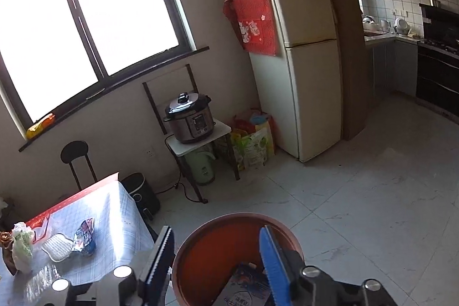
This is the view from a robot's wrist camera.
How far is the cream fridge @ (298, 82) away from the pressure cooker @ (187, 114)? Somewhere around 69.2 centimeters.
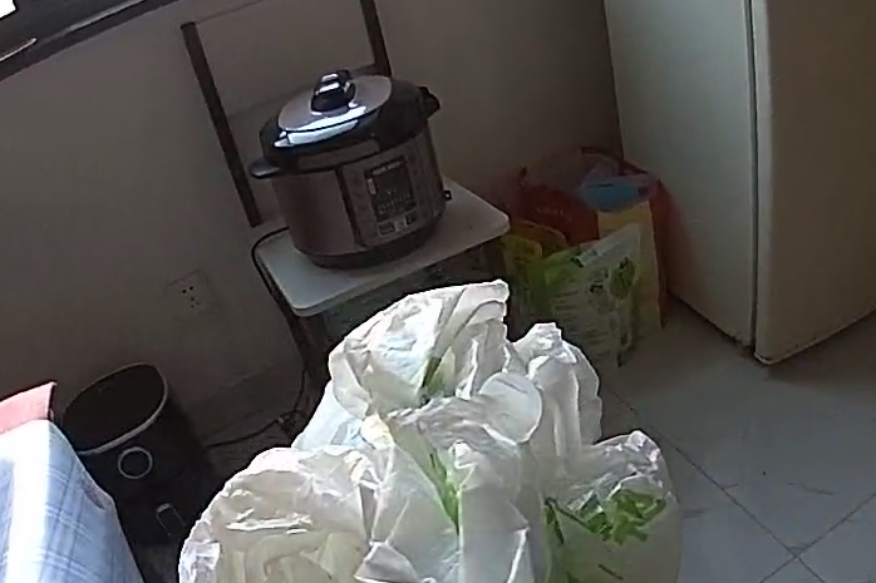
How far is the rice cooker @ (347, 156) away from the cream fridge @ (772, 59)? Somewhere around 67.7 centimeters.
